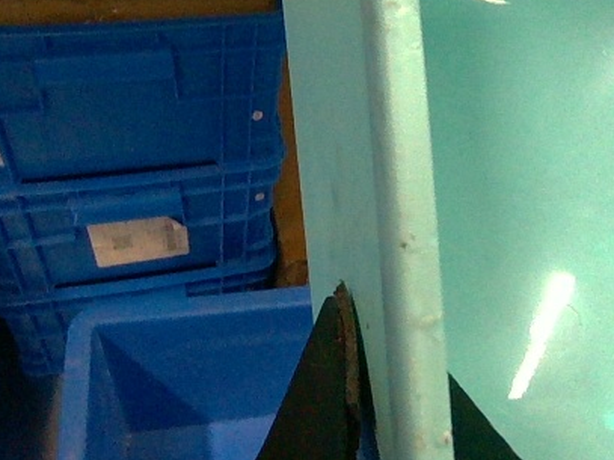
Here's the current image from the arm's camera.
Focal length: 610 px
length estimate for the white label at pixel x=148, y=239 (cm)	9.4
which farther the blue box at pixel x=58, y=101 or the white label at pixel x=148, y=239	white label
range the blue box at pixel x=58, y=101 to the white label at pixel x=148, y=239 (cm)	18.2
